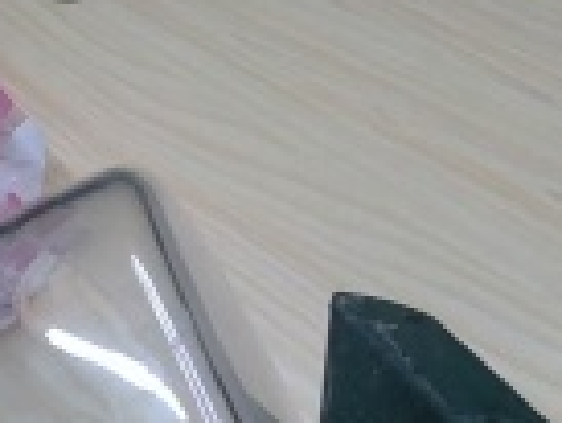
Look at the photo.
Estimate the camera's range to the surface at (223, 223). 35.8 cm
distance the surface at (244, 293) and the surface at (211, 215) 4.6 cm
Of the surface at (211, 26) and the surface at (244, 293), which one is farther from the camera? The surface at (211, 26)
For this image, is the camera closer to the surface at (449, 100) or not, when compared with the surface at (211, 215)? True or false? False
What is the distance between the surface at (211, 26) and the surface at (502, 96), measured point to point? 14.6 cm
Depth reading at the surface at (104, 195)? 10.7 cm
